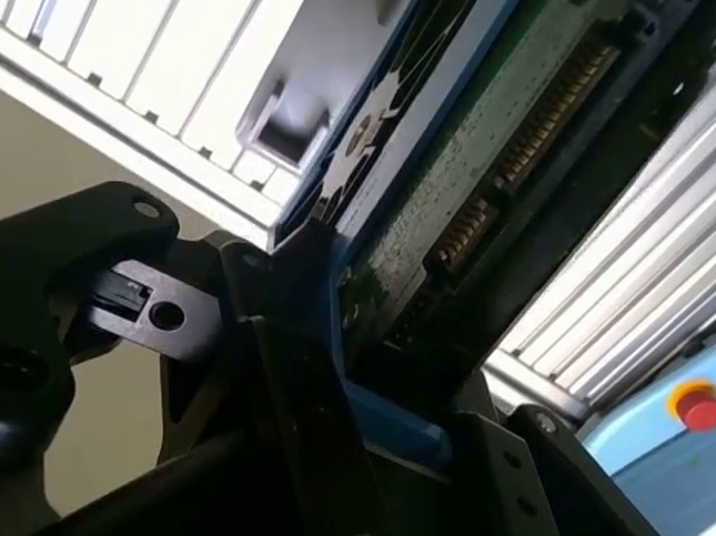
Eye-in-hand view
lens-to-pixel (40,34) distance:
367 mm.
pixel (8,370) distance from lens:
66 mm.
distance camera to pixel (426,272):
103 mm.
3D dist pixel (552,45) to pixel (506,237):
31 mm.
